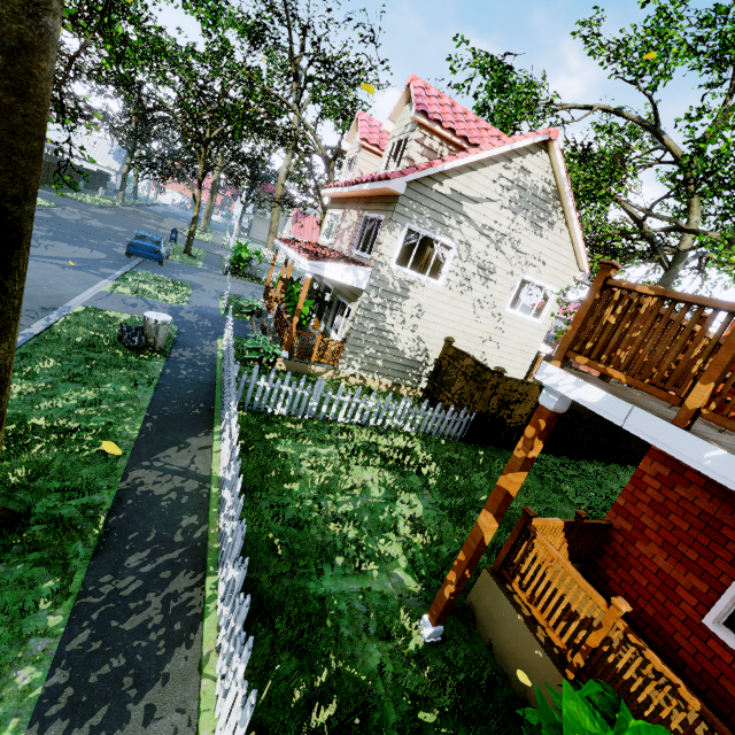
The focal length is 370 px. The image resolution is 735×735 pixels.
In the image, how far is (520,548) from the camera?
5.12 meters

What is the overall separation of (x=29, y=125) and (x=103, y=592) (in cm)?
448

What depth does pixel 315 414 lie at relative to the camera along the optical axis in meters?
9.20

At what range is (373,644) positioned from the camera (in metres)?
4.39

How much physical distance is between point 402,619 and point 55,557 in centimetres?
421

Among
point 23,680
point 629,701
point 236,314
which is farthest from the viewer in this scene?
point 236,314

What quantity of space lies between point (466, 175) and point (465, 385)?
6452 mm

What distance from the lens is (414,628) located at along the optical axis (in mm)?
4766

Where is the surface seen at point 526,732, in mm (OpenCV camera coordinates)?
(1249, 2862, 2885)

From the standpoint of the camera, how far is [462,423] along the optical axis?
11609 millimetres

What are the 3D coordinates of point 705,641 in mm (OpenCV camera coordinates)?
(4141, 3354, 4500)

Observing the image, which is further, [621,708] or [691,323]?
[691,323]

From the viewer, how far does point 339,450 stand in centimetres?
817

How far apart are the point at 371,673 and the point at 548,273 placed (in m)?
13.6

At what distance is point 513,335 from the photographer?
14.3 metres

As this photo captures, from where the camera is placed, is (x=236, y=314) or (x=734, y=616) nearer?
(x=734, y=616)

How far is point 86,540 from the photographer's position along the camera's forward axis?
446 centimetres

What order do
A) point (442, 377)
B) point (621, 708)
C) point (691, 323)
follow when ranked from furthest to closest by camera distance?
1. point (442, 377)
2. point (691, 323)
3. point (621, 708)

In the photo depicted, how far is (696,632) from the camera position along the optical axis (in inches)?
181

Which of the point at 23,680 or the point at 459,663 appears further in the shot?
the point at 459,663

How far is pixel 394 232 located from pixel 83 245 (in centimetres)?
1699

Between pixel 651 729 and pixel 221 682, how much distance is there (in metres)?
3.41

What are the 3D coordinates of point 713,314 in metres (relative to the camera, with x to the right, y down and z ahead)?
(2.56, -0.40, 2.72)
